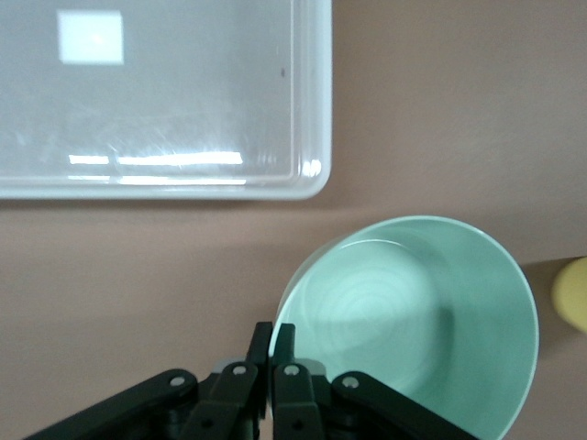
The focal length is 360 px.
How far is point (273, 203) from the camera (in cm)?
27.0
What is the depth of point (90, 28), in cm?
25.7
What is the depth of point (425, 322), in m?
0.202
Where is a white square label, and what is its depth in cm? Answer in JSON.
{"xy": [90, 34], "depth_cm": 25.7}
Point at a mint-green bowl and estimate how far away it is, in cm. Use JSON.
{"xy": [418, 302], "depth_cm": 20.1}
